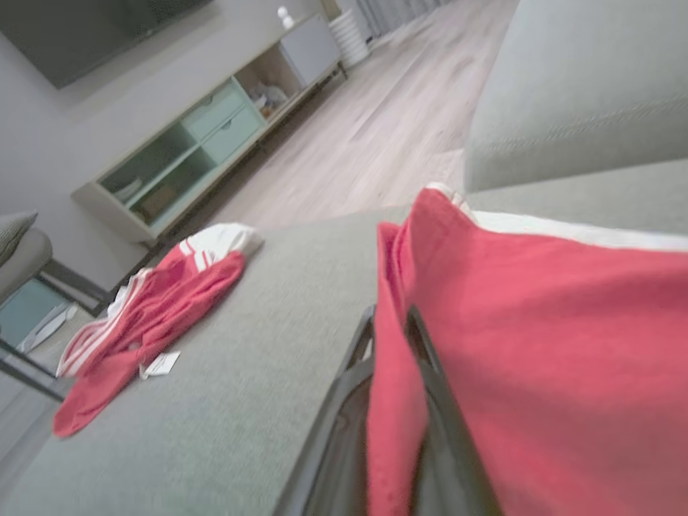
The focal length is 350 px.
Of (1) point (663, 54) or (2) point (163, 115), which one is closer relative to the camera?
(1) point (663, 54)

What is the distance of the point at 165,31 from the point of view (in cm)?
230.1

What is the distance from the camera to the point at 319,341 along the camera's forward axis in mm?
263

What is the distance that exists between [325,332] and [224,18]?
2.945 m

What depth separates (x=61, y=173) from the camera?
6.353ft

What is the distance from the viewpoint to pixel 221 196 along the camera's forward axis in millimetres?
2433

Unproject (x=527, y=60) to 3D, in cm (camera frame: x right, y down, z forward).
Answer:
(25.9, -28.1, 49.1)

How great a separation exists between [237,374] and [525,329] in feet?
0.758

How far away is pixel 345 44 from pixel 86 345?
3206 mm

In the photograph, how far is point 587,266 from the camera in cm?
15.2

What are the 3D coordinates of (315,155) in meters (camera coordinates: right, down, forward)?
(-0.145, -0.543, 1.973)

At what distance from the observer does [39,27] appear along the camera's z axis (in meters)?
1.823

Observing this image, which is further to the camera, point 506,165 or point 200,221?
point 200,221

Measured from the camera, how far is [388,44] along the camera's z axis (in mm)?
3042

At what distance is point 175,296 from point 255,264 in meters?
0.094

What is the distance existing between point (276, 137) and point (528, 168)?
101.69 inches

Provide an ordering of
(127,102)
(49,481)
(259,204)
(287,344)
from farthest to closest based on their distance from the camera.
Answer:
(127,102)
(259,204)
(49,481)
(287,344)

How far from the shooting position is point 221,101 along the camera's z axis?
2.174 m

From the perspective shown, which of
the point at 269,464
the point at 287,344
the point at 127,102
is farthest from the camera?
the point at 127,102

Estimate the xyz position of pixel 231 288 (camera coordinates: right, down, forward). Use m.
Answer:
(-0.130, 0.036, 0.429)

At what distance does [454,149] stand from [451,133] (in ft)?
0.449

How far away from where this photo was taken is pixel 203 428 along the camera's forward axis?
0.888ft

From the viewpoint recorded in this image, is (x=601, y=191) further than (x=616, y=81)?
No
